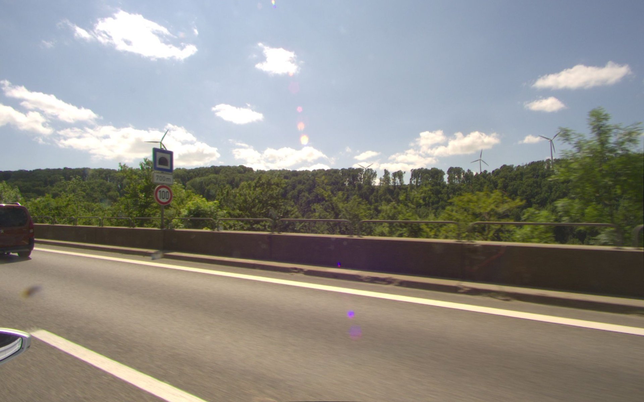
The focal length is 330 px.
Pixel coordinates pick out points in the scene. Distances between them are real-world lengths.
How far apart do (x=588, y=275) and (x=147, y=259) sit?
1103 centimetres

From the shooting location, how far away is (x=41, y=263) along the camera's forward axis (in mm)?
9658

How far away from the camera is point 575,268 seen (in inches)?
220

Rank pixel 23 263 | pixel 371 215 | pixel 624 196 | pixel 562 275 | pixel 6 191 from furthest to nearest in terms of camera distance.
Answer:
pixel 6 191 → pixel 371 215 → pixel 624 196 → pixel 23 263 → pixel 562 275

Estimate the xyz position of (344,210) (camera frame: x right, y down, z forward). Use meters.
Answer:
(1.27, 0.21, 18.44)

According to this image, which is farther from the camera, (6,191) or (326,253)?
(6,191)

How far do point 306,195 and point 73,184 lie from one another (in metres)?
40.7

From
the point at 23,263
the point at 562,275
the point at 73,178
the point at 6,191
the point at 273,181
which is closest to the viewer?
the point at 562,275

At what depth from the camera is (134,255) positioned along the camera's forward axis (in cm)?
1131

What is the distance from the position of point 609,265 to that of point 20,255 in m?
16.3

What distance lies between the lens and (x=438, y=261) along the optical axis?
6.76 metres

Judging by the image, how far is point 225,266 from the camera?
29.6ft

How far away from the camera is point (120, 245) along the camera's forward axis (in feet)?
42.9

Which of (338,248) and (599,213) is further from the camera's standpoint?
(599,213)

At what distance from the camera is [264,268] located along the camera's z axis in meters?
8.38

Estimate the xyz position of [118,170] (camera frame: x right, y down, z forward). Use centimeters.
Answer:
(-1496, -261, 2412)

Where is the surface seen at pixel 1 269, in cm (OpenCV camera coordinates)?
(-873, 163, 894)

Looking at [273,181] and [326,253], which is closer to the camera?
[326,253]

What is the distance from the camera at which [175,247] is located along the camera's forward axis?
11426 mm

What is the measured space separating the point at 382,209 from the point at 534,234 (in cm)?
642

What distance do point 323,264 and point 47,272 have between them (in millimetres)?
6927

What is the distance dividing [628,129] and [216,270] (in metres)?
13.9

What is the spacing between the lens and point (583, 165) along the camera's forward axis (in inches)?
432
